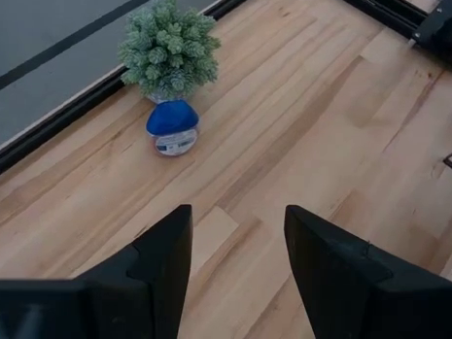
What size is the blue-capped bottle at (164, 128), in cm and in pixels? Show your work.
Real span ≈ 6.7 cm
Opposite edges: (147, 128), (196, 128)
Apparent span = 196 - 147 = 49 px
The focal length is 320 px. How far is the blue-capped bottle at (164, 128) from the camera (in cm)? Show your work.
Distance from the camera = focal length · real span / apparent span = 320 · 6.7 / 49 = 43.8 cm
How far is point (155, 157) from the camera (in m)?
0.475
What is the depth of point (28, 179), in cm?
44.4
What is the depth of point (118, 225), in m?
0.426
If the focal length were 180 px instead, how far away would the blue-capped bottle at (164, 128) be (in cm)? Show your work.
Distance from the camera = focal length · real span / apparent span = 180 · 6.7 / 49 = 24.6 cm
